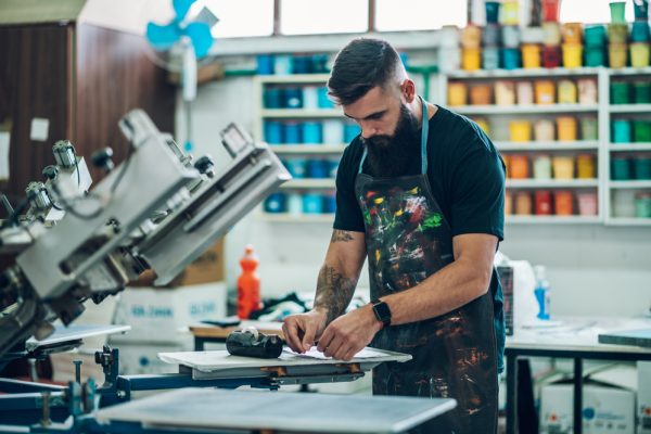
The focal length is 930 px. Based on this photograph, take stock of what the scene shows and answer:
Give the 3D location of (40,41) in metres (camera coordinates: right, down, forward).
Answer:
(-1.60, -0.99, 5.22)

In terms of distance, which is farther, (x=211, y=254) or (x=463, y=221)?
(x=211, y=254)

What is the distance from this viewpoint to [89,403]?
5.58 feet

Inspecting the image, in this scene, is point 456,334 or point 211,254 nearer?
point 456,334

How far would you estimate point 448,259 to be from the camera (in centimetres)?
230

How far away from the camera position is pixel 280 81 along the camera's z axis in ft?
18.4

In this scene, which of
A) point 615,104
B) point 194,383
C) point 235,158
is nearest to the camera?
point 235,158

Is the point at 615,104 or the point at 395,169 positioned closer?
the point at 395,169

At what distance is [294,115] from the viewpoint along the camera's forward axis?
5.57 meters

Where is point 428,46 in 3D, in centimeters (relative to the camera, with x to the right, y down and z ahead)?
(62, -103, 559)

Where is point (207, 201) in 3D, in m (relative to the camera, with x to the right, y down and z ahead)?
(-0.22, -0.03, 1.70)

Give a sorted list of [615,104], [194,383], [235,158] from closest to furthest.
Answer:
1. [235,158]
2. [194,383]
3. [615,104]

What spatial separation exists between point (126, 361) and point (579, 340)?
2714 millimetres

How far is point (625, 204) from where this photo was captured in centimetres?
522

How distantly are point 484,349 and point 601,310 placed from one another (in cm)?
330

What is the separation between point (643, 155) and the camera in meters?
5.21

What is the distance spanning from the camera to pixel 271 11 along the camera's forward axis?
6004 mm

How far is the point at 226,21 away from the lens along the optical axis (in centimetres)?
612

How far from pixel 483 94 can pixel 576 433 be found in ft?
7.46

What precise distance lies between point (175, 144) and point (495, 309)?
95 cm

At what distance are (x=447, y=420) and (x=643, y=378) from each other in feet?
7.47

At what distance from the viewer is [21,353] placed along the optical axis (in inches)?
92.8

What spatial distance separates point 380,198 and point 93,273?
0.96 m
